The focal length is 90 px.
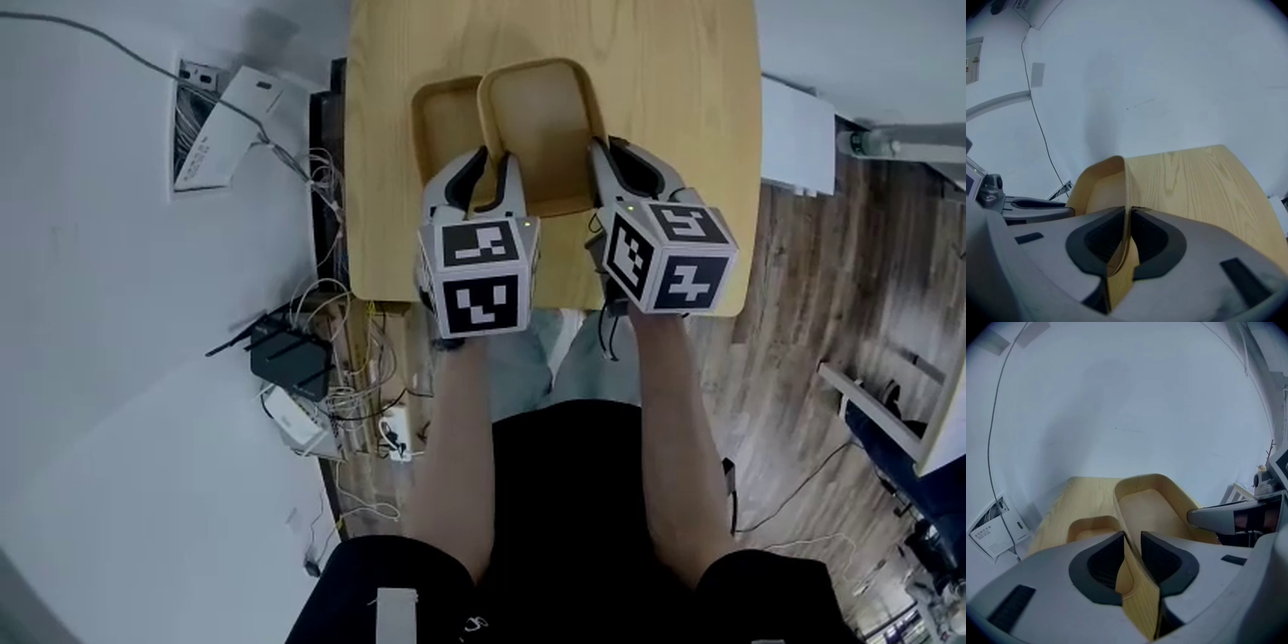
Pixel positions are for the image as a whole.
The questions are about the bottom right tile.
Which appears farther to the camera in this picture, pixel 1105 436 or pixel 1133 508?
pixel 1105 436

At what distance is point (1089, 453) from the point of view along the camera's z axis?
16.13 inches

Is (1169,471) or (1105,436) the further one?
(1169,471)

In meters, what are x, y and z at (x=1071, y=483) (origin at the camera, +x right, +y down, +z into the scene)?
(-0.245, 0.001, 0.390)

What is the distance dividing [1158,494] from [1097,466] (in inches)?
13.64

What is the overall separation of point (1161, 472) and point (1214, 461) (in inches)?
18.77

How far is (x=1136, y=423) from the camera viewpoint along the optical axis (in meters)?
0.384

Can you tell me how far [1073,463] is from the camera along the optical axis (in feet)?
1.362

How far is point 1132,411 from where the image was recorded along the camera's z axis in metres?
0.357

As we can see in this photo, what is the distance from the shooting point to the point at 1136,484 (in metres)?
0.173

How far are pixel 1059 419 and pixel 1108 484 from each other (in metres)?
0.364

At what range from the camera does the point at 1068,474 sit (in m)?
0.434

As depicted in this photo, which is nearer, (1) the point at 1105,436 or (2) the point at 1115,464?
(1) the point at 1105,436

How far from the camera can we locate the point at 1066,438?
1.183 feet

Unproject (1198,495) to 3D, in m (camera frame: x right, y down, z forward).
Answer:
(0.612, 0.106, 0.683)

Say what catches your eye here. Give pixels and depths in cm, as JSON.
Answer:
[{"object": "held container", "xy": [1152, 505], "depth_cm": 16.7}]

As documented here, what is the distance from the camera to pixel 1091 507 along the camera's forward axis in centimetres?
29.1

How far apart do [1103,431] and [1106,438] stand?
0.034 meters
